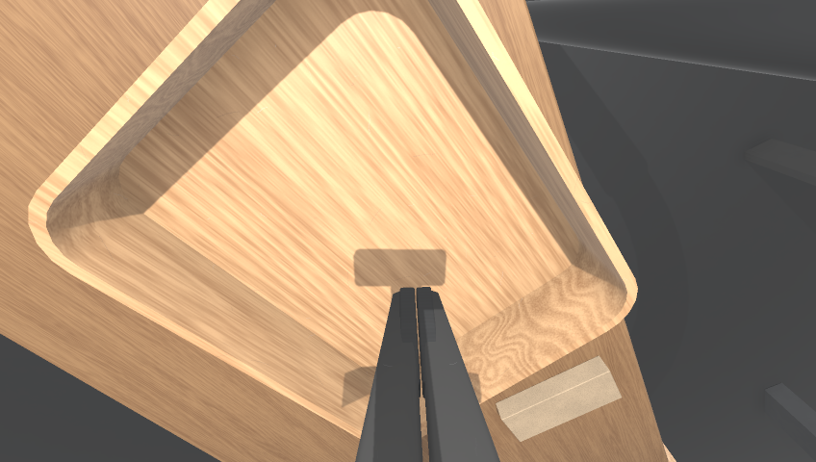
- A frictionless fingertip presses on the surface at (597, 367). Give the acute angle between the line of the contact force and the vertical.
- 90°
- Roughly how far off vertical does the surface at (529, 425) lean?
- 90°
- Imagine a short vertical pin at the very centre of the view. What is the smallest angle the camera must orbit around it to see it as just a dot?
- 31°
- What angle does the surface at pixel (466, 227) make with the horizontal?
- 0°
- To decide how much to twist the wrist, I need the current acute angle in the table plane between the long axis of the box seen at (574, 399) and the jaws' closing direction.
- 30°
